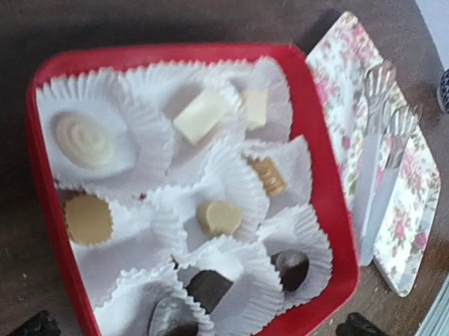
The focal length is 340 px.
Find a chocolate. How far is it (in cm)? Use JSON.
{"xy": [219, 217], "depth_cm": 21.5}
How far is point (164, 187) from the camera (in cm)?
19.0
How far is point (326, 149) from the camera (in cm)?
22.7
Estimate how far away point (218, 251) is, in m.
0.209
